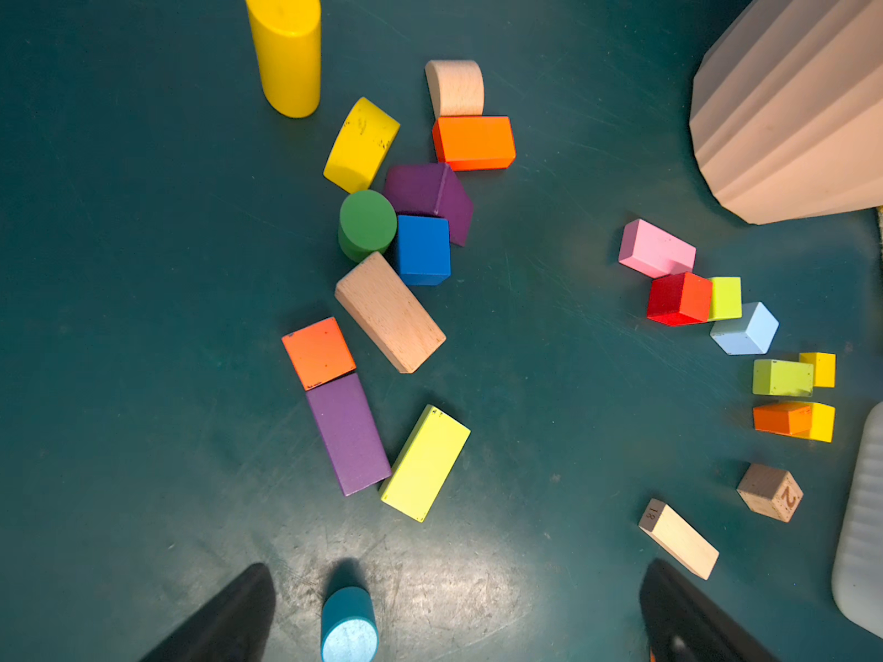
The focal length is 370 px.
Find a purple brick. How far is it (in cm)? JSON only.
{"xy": [337, 398], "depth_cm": 20.6}
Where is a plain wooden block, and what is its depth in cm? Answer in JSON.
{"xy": [373, 295], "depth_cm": 19.8}
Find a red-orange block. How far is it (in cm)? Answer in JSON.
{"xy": [679, 299], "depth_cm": 26.7}
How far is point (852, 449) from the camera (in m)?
0.386
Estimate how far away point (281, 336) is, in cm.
21.0
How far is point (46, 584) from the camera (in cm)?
17.7
